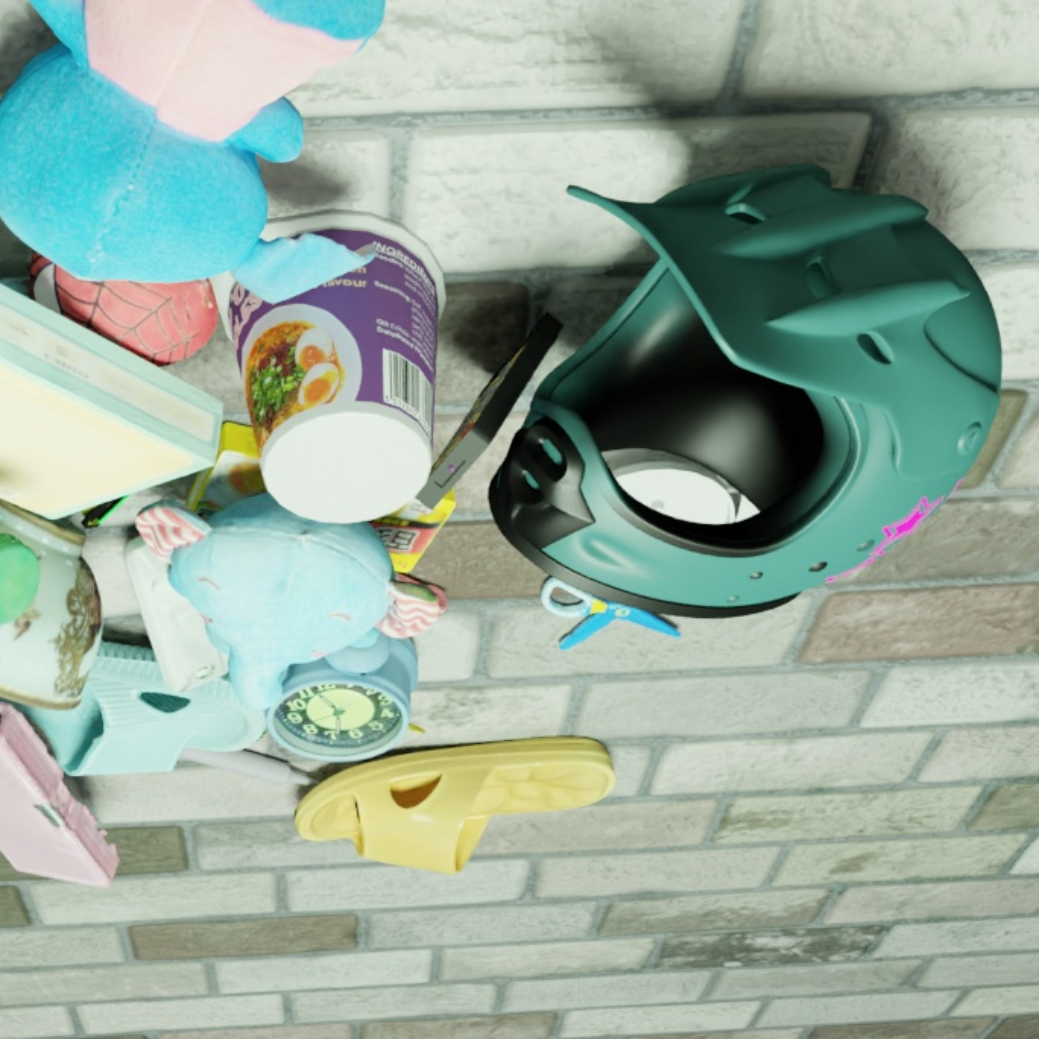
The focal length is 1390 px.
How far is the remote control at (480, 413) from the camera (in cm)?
73.1
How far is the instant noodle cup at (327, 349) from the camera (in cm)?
70.6
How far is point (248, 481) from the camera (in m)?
0.844
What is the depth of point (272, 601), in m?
0.777
